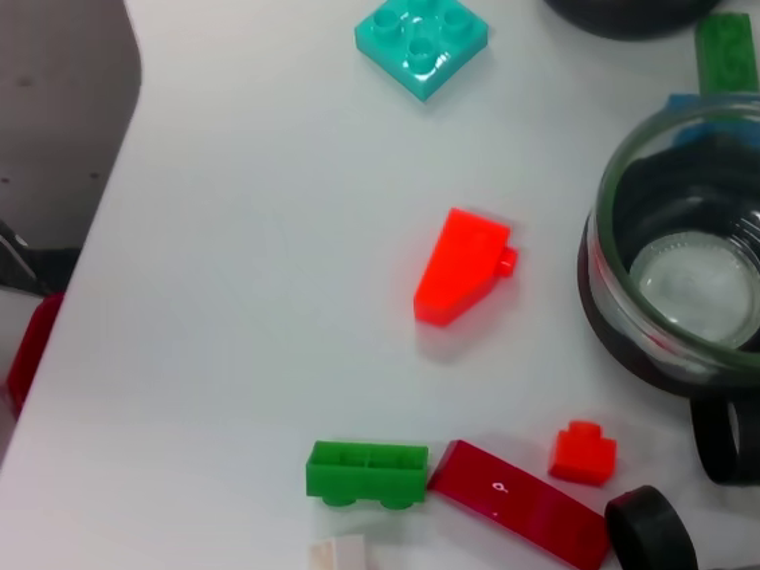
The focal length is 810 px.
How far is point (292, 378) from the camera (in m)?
0.23
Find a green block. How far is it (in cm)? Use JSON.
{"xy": [365, 472], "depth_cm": 20.9}
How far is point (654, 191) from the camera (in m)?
0.23
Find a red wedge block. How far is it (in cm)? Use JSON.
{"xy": [459, 266], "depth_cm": 23.0}
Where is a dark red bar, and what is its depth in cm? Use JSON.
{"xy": [517, 504], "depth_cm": 21.0}
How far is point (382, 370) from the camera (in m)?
0.23
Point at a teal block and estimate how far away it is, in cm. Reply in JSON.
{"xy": [419, 40], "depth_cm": 26.1}
